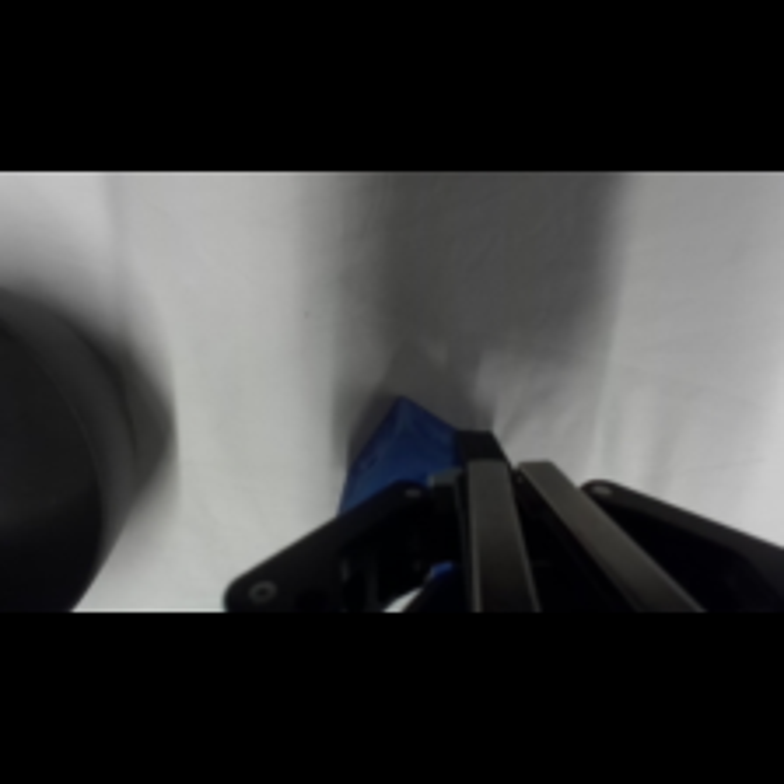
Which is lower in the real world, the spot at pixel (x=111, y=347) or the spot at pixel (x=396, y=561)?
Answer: spot at pixel (x=111, y=347)
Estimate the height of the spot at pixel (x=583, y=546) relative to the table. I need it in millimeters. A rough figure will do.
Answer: 133
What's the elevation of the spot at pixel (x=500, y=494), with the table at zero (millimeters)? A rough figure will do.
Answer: 113
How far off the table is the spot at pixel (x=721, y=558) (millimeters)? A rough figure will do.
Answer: 130
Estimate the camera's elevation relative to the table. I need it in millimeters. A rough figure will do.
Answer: 206
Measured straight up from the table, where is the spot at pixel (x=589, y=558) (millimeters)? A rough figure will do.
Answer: 136
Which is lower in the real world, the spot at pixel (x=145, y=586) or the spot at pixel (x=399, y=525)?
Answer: spot at pixel (x=145, y=586)
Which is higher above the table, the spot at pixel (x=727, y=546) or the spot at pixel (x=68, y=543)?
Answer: spot at pixel (x=727, y=546)
